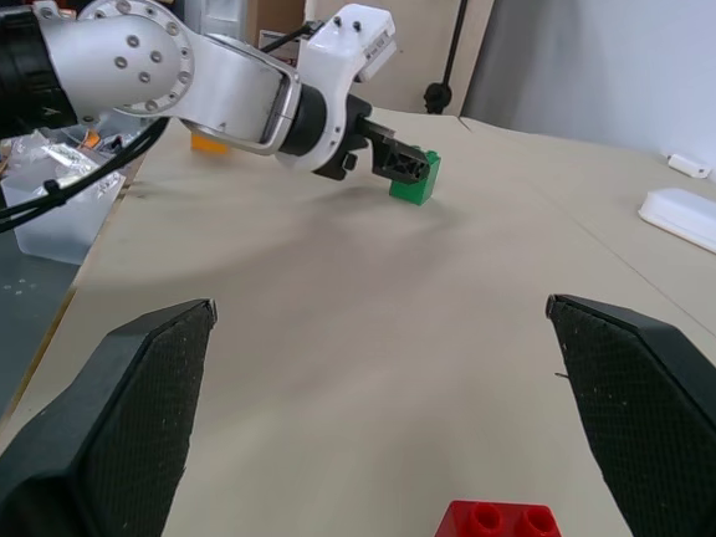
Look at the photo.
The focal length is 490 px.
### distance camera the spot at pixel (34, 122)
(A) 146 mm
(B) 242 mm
(B)

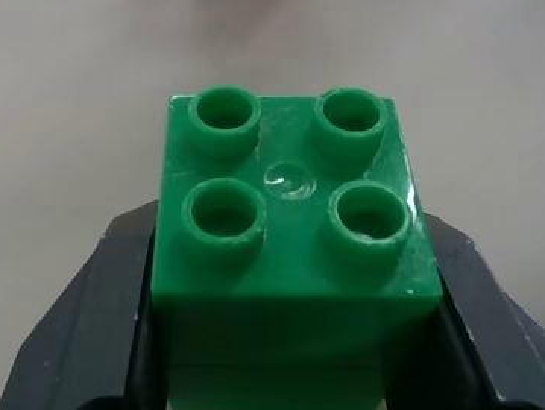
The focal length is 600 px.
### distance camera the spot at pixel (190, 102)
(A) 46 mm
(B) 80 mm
(B)

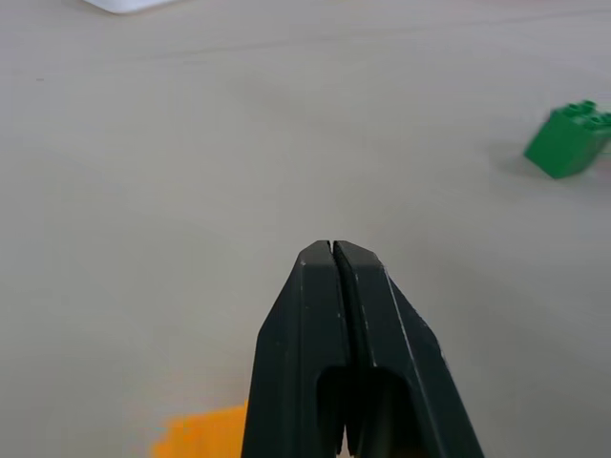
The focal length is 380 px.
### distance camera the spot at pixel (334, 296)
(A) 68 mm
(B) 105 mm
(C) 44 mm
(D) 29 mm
(A)

